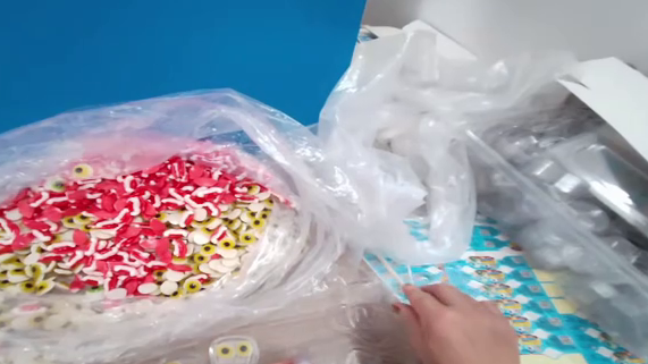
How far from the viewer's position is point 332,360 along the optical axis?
0.357 metres

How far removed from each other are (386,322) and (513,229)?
267 millimetres

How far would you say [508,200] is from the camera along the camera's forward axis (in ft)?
1.719

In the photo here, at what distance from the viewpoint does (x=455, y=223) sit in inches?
20.21

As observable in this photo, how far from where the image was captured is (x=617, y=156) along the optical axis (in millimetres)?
496

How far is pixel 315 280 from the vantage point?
1.209 ft

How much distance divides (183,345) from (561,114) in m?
0.677

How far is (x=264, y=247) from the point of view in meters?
0.414

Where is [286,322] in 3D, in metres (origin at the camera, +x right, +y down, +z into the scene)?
(-0.045, 0.221, 0.392)

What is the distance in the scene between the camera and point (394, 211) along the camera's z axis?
0.355m

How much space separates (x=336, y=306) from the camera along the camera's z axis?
1.360ft

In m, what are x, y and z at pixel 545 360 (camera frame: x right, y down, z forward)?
(0.249, 0.269, 0.393)

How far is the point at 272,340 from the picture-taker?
0.369m

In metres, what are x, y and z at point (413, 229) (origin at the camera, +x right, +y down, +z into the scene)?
(0.131, 0.097, 0.535)

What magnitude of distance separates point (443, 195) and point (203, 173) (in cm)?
34.5

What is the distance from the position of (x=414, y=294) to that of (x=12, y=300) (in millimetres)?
445
